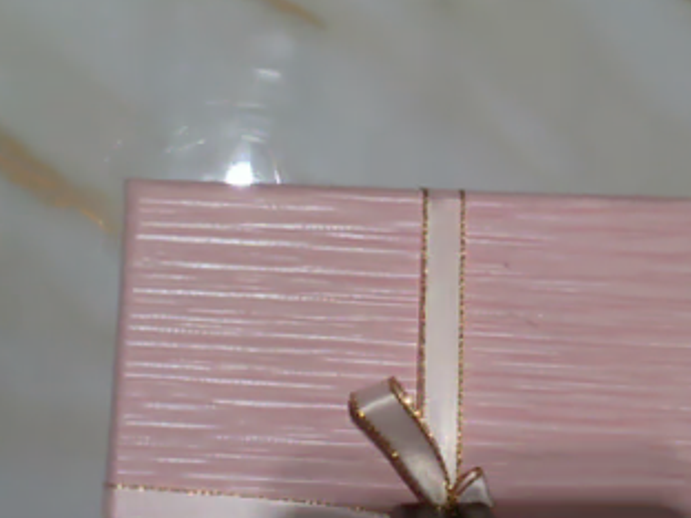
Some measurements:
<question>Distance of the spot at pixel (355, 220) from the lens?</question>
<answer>Relative to the camera, the spot at pixel (355, 220) sits at a depth of 0.283 m.</answer>
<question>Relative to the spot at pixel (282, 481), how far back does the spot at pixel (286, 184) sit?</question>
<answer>With the spot at pixel (282, 481) set to zero depth, the spot at pixel (286, 184) sits at 0.052 m.</answer>
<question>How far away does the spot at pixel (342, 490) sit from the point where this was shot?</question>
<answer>The spot at pixel (342, 490) is at a depth of 0.265 m.</answer>
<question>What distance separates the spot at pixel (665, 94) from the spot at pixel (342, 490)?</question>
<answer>The distance separating the spot at pixel (665, 94) and the spot at pixel (342, 490) is roughly 0.166 m.</answer>
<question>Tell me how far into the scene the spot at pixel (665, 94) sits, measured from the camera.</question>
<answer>The photo places the spot at pixel (665, 94) at a depth of 0.330 m.</answer>
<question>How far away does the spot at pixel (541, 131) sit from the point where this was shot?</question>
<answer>The camera is separated from the spot at pixel (541, 131) by 0.325 m.</answer>
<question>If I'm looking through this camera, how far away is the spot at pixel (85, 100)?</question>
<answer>The depth at the spot at pixel (85, 100) is 0.315 m.</answer>
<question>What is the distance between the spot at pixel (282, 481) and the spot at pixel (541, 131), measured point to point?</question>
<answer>The straight-line distance between the spot at pixel (282, 481) and the spot at pixel (541, 131) is 0.141 m.</answer>
